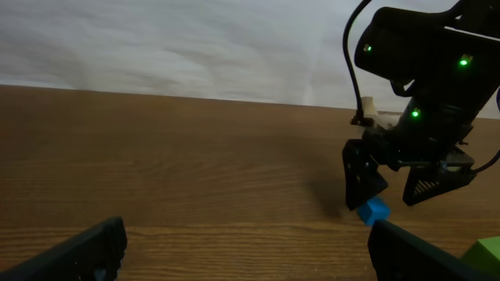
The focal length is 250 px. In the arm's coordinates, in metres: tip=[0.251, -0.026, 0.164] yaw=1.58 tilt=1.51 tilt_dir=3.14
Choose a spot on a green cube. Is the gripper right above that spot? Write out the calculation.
Green cube: pixel (487, 254)
Going straight down, the gripper lands: below the image
Gap right in the image ~ 0.216 m
Gap up in the image ~ 0.084 m
Image right, in the arm's axes = (cos(yaw), sin(yaw)) = (cos(1.58), sin(1.58)) = (-0.009, 1.000)
Image up, in the arm's axes = (-sin(yaw), cos(yaw)) = (-1.000, -0.009)
Move = gap right * image right + gap up * image up = 0.216 * (-0.009, 1.000) + 0.084 * (-1.000, -0.009) = (-0.086, 0.215) m
Target = tip + move = (0.251, -0.026) + (-0.086, 0.215) = (0.165, 0.189) m
Length of the move = sqrt((-0.086)**2 + 0.215**2) = 0.232 m
Lined up (within 0.02 m)? 0.232 >= 0.02, so no
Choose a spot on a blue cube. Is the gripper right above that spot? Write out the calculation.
Blue cube: pixel (375, 211)
Going straight down, the gripper lands: below the image
Gap right in the image ~ 0.184 m
Gap up in the image ~ 0.187 m
Image right, in the arm's axes = (cos(yaw), sin(yaw)) = (cos(1.58), sin(1.58)) = (-0.009, 1.000)
Image up, in the arm's axes = (-sin(yaw), cos(yaw)) = (-1.000, -0.009)
Move = gap right * image right + gap up * image up = 0.184 * (-0.009, 1.000) + 0.187 * (-1.000, -0.009) = (-0.189, 0.182) m
Target = tip + move = (0.251, -0.026) + (-0.189, 0.182) = (0.062, 0.156) m
Length of the move = sqrt((-0.189)**2 + 0.182**2) = 0.262 m
Lined up (within 0.02 m)? 0.262 >= 0.02, so no
